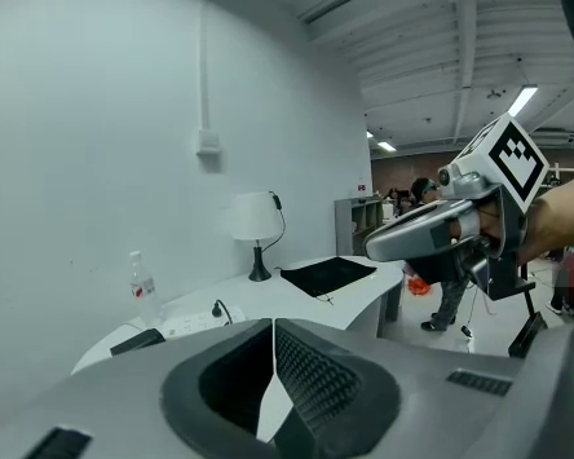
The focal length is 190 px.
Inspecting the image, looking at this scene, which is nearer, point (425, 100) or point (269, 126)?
point (269, 126)

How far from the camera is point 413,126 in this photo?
3673 millimetres

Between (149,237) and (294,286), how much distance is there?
21.71 inches

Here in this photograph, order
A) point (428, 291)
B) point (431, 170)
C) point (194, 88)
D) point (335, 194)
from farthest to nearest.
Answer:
point (431, 170)
point (428, 291)
point (335, 194)
point (194, 88)

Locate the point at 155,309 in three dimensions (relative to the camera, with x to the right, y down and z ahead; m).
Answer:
(-0.379, 0.238, 0.475)

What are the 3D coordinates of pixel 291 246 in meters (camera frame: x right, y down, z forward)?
(0.026, 0.097, 1.119)

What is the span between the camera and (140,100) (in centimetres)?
49.2

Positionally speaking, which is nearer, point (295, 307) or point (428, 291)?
point (295, 307)

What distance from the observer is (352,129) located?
1.724 meters

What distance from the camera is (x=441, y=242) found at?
149 millimetres

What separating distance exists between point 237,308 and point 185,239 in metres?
0.332

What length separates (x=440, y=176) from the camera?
19.5 cm

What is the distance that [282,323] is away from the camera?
0.102 meters

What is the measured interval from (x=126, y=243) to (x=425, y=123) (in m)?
5.145

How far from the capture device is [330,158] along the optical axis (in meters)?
1.416

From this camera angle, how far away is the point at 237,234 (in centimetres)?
71.3

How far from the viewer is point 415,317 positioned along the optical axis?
6.161 feet

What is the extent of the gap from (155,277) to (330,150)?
1.375 m

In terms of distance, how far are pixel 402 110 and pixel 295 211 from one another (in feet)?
11.397

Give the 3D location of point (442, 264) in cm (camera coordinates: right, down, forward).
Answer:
(17.4, 3.9, 18.7)

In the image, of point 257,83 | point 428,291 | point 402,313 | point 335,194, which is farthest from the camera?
point 428,291

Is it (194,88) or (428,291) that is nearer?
(194,88)

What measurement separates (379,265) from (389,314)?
4.519 feet
